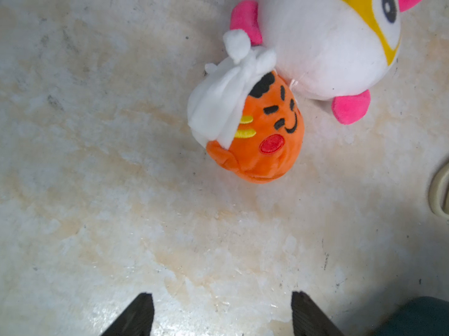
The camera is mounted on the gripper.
Question: Distance of the small orange plush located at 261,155 from the lens in cm? No need to be exact.
Answer: 15

Question: How far off are the gripper fingertips from the plush toy located at 245,116 in cm? No need to be exact.
Answer: 10

Question: Compute the up-down displacement of the small orange plush from the gripper's pointing axis in the end effector's frame. In cm, please. No need to be exact.
Answer: up: 4

Question: Left or right of the claw is the small orange plush?
Answer: right

